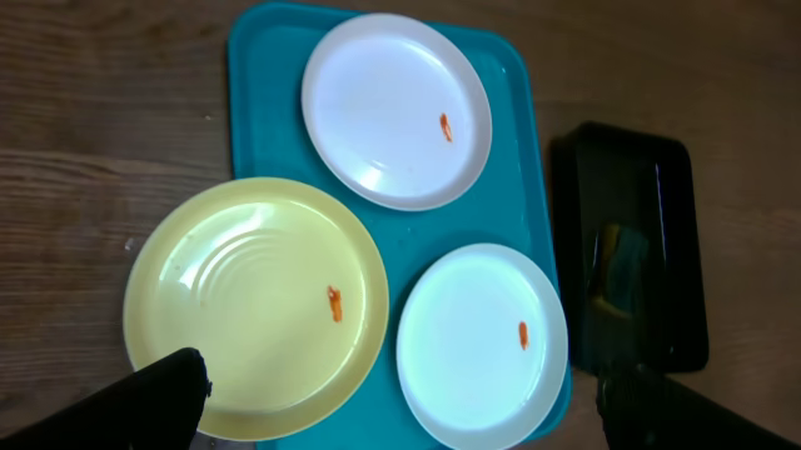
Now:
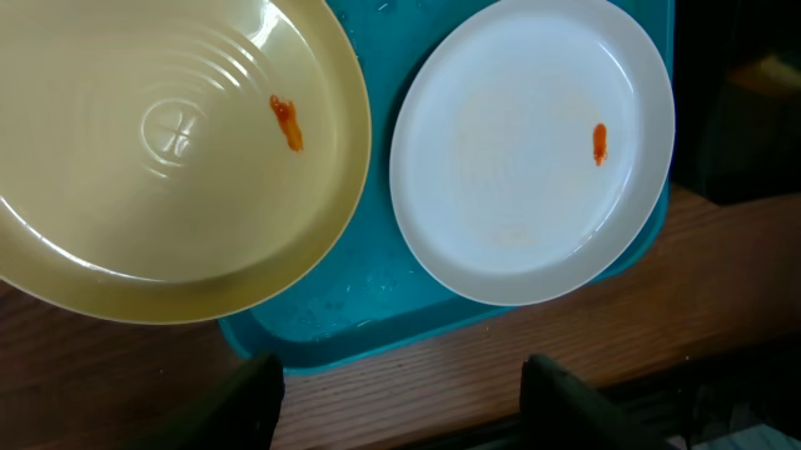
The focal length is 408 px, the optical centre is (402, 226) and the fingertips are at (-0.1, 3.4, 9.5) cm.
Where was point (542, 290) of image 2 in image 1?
[495, 443]
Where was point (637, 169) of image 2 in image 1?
[548, 354]
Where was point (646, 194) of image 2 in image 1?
[556, 371]
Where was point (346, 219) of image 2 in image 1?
[365, 372]
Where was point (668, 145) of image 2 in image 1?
[564, 338]
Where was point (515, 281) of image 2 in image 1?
[478, 435]
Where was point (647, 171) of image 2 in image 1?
[555, 355]
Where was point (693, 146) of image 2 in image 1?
[578, 340]
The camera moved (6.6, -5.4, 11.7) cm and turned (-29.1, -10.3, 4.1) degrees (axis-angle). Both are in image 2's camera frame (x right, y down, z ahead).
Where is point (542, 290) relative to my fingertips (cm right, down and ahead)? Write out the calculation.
In image 1: (495, 443)
Lens distortion: small
Without the rotation = (495, 443) rotated by (29.1, 10.3, -4.1) degrees = (569, 214)
Parallax in y = 214 - 290 = -76 px
Pixels from centre = 214 - 226 = -12 px
Depth = (focal length * move down - pixels from centre * move ahead) / parallax = (408 * (-5.4) - (-12) * 11.7) / (-76) = (-2203.2 - (-140.4)) / (-76) = -2062.8 / (-76) = 27.1 cm
Right of the camera = (x - centre x) * depth / focal length = (542 - 402) * 27.1 / 408 = 9.3 cm
Down from the camera = (y - centre y) * depth / focal length = (290 - 226) * 27.1 / 408 = 4.3 cm
From the fingertips = (right, down, depth) - fingertips = (9.3, 4.3, 27.1) - (-0.1, 3.4, 9.5) = (9.4, 0.9, 17.6) cm
Is that point where the fingertips would close? no
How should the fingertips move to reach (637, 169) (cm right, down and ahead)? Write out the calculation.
In image 1: (548, 354)
Lens distortion: small
Without the rotation = (548, 354) rotated by (29.1, 10.3, -4.1) degrees = (636, 129)
Parallax in y = 129 - 169 = -40 px
Pixels from centre = 129 - 226 = -97 px
Depth = (focal length * move down - pixels from centre * move ahead) / parallax = (408 * (-5.4) - (-97) * 11.7) / (-40) = (-2203.2 - (-1134.9)) / (-40) = -1068.3 / (-40) = 26.7 cm
Right of the camera: about 15.5 cm
Down from the camera: about -3.8 cm
From the fingertips = (right, down, depth) - fingertips = (15.5, -3.8, 26.7) - (-0.1, 3.4, 9.5) = (15.6, -7.2, 17.2) cm
Is that point where the fingertips would close? no
